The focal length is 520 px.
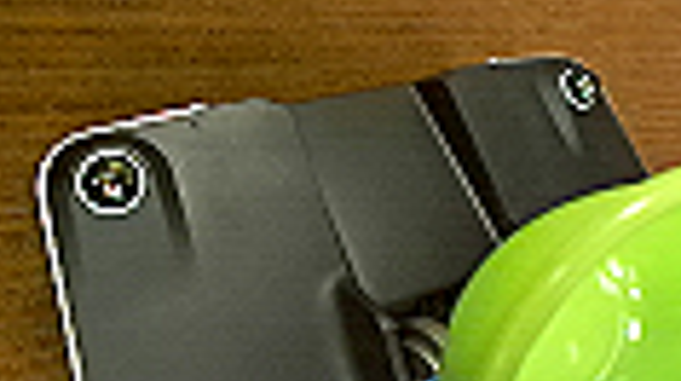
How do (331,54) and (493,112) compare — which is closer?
(493,112)

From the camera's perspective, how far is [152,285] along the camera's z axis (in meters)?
0.424

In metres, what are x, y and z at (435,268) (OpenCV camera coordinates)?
(0.095, 0.078, 0.524)

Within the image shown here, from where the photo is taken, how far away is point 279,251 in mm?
458

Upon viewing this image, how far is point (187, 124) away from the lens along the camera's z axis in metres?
0.478

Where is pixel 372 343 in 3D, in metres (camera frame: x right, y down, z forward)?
(0.026, 0.127, 0.435)

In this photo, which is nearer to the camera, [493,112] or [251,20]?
[493,112]

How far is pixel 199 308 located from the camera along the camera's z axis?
0.427 m

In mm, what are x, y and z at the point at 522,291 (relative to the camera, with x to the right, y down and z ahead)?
(48, 27, 137)

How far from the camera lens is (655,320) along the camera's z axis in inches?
5.90

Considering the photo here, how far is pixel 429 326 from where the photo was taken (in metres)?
0.407

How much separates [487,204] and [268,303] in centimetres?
26.6

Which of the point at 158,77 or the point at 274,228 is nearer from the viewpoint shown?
the point at 274,228

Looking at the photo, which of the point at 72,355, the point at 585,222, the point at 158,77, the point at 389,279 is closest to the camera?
the point at 585,222

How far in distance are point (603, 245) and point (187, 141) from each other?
0.402 metres

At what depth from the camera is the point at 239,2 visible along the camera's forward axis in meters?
0.826

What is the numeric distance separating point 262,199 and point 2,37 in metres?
0.500

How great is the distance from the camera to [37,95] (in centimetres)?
68.9

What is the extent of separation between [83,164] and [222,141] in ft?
0.382

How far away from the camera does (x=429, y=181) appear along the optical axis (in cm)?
57.3

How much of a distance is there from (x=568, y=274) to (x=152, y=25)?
0.794 meters

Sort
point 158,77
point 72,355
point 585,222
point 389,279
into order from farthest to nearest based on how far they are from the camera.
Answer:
point 158,77 → point 389,279 → point 72,355 → point 585,222

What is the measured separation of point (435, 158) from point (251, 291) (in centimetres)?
26.6
